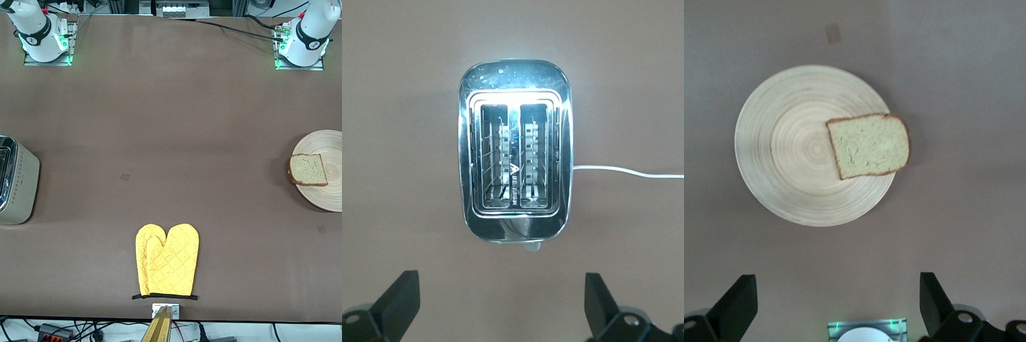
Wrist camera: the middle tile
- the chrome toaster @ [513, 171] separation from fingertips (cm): 22.7
